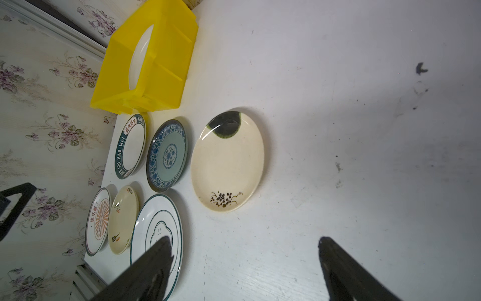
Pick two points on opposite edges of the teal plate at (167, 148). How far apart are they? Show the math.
Real size ≈ 15.2 cm
Edges: (157, 191), (176, 120)
Apparent size = √((176 - 157)² + (191 - 120)²) = 73 px
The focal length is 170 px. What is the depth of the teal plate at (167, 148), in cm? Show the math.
Distance from the camera = focal length × real size / apparent size = 170 × 15.2 / 73 = 35.4 cm
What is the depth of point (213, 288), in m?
0.25
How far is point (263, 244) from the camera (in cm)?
21.9
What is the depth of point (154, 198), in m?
0.36
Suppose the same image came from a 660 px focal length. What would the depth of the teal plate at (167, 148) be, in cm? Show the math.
Distance from the camera = focal length × real size / apparent size = 660 × 15.2 / 73 = 137.4 cm
